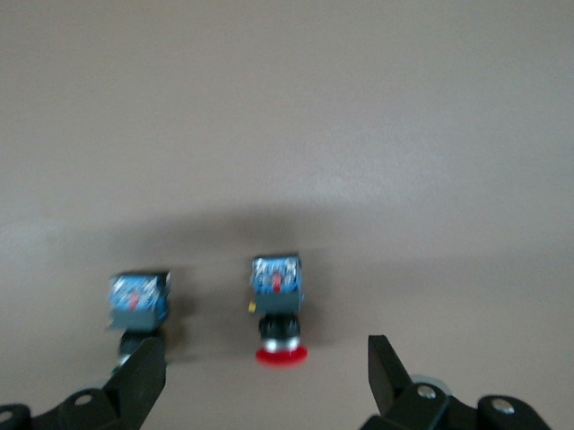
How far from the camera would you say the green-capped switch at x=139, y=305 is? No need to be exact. 252 mm
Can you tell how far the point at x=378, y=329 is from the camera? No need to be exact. 275 mm
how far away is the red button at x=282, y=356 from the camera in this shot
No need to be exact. 254 mm
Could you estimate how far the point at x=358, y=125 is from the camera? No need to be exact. 269 mm
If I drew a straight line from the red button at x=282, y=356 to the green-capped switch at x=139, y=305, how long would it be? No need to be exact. 111 mm
